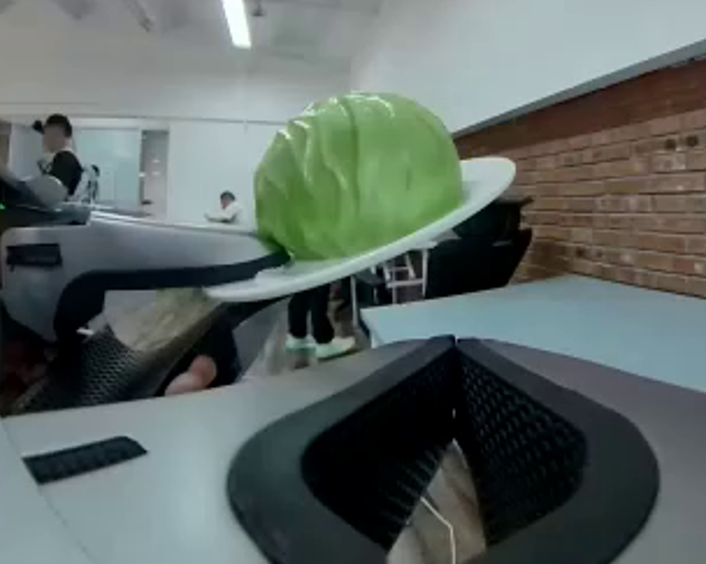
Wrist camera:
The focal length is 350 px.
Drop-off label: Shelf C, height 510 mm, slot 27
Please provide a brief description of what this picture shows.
The picture shows a round green cabbage on a tilted white plate beside robotic grippers, with people in the background of an indoor room.
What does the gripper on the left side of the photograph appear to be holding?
A white plate
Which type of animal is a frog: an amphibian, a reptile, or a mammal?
A frog is an amphibian.
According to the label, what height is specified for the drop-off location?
510 mm
How far is the cabbage located at (358, 170) located from the spot at pixel (570, 203), in m?
1.257 m.
What's the camera's distance to the spot at pixel (570, 203), in m?
1.087 m.
the depth at the cabbage located at (358, 170), in m?
0.123 m.
Under 2 m from the camera, the spot at pixel (147, 66)? Yes or no?
No.
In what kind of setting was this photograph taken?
It was taken in an indoor room with white walls and a section of exposed brick.
